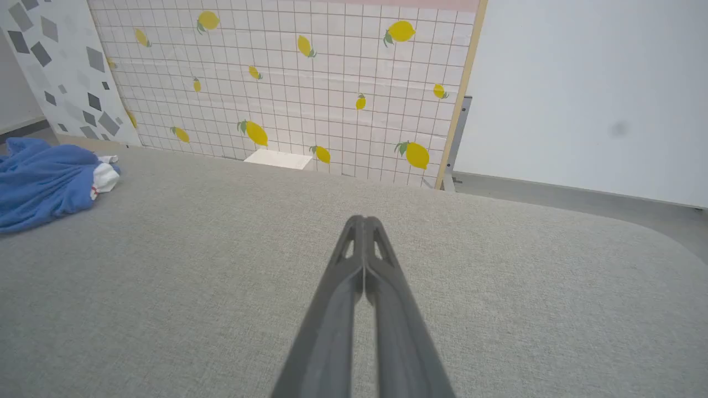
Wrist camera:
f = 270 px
Query: What distance separates the surface at (569, 287) from the camera? Use inches. A rough figure will do.
Result: 11
Query: camera to the surface at (638, 252) distance pls
Use inches. A rough figure will do.
Result: 13
Query: what is distance of the surface at (628, 101) to the camera
Use inches. A rough figure will do.
Result: 31
Query: Which one is more distant from the lens: the surface at (51, 162) or the surface at (289, 38)?
Result: surface at (289, 38)
Query: From where the camera stands, is the surface at (605, 369) or the surface at (595, 269) closer?
Result: surface at (605, 369)
